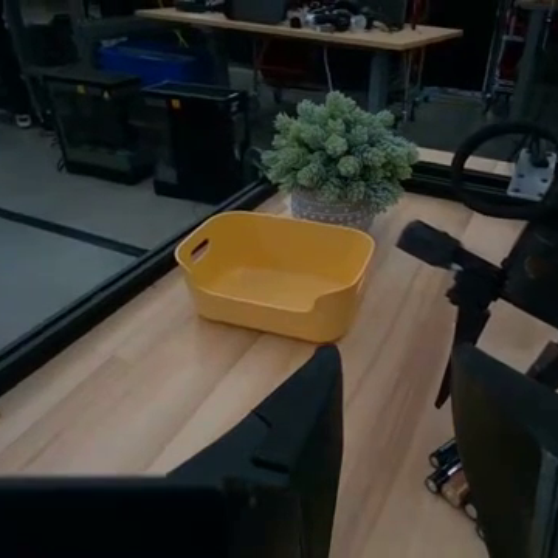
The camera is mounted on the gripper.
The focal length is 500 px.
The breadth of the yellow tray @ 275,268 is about 6.1 inches.
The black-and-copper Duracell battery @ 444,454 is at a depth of 12.4 inches.
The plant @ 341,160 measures 3.9 inches across.
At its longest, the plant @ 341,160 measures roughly 5.5 inches.
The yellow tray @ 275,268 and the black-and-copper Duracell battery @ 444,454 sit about 9.7 inches from each other.
